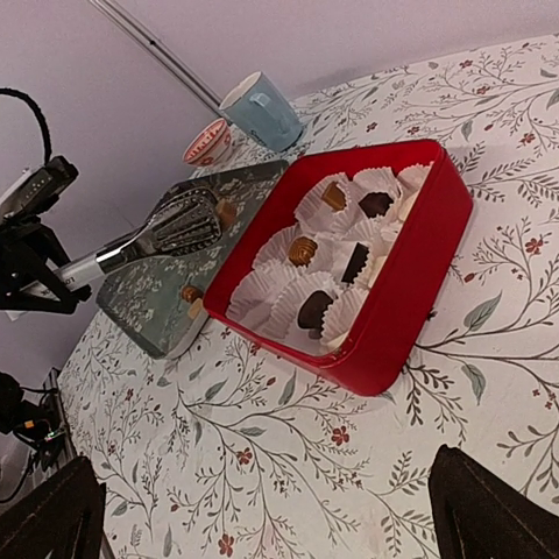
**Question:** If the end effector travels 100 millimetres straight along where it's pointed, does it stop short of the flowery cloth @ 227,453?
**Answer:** Yep

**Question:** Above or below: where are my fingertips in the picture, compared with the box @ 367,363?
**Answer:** Below

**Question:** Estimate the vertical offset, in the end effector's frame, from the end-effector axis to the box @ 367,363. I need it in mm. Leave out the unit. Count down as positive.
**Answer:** 55

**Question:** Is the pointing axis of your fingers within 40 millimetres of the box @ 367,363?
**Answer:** Nope

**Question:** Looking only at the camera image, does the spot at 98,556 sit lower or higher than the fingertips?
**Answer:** Lower

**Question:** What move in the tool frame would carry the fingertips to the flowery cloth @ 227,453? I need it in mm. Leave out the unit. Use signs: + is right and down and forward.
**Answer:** [-29, 175, 154]

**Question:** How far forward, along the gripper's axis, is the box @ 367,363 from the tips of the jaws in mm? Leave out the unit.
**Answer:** 120

